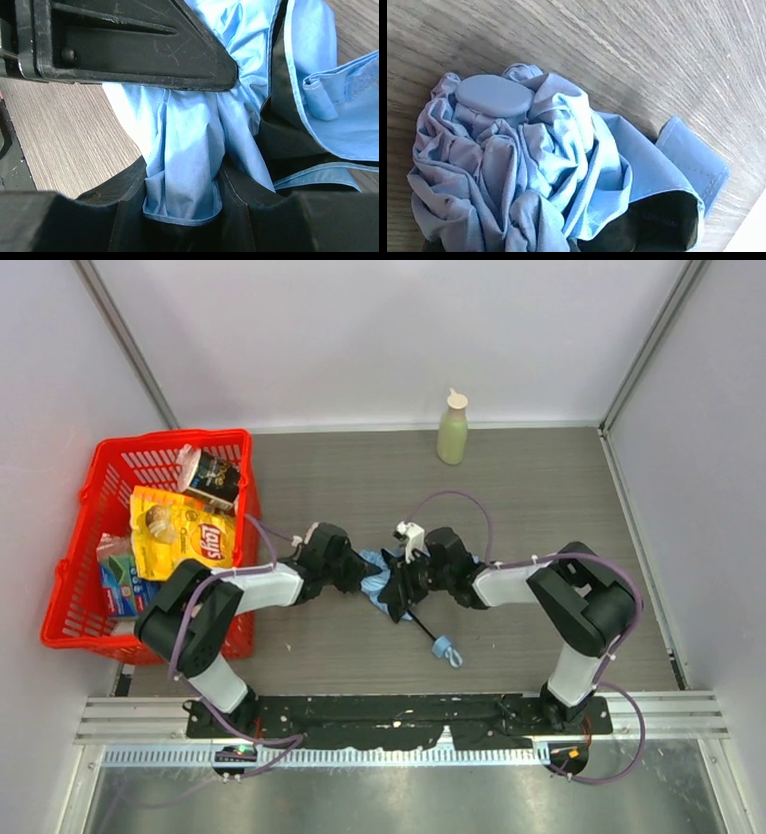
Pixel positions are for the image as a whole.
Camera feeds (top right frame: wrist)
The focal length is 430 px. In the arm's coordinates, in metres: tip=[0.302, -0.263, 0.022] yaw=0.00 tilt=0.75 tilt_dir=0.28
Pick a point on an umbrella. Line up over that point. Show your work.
Umbrella: at (514, 162)
Spot straight below the gripper: (468, 207)
Error right in the picture ≈ -0.011 m (measured in the arm's xy plane; from this camera angle, the point appears right of the landing spot)
Error up in the picture ≈ 0.047 m
Picture right, in the arm's axes = (cos(yaw), sin(yaw)) = (cos(0.00), sin(0.00)) = (1.000, 0.000)
Picture up, in the arm's axes = (-sin(yaw), cos(yaw)) = (0.000, 1.000)
Move = error right × picture right + error up × picture up = -0.011 × (1.000, 0.000) + 0.047 × (0.000, 1.000) = (-0.011, 0.047) m
New position = tip + move = (0.302, -0.263) + (-0.011, 0.047) = (0.291, -0.216) m
Length of the move = √((-0.011)² + 0.047²) = 0.048 m
Lined up before moving (within 0.02 m)? 0.048 ≥ 0.02, so no
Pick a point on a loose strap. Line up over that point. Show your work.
Loose strap: at (696, 160)
Spot straight below the gripper: (468, 207)
Error right in the picture ≈ 0.131 m
Error up in the picture ≈ -0.025 m (measured in the arm's xy plane; from this camera angle, the point appears above the landing spot)
Picture right, in the arm's axes = (cos(yaw), sin(yaw)) = (cos(0.00), sin(0.00)) = (1.000, 0.000)
Picture up, in the arm's axes = (-sin(yaw), cos(yaw)) = (0.000, 1.000)
Move = error right × picture right + error up × picture up = 0.131 × (1.000, 0.000) + (-0.025) × (0.000, 1.000) = (0.131, -0.025) m
New position = tip + move = (0.302, -0.263) + (0.131, -0.025) = (0.433, -0.288) m
Length of the move = √(0.131² + (-0.025)²) = 0.133 m
Lined up before moving (within 0.02 m)? 0.133 ≥ 0.02, so no
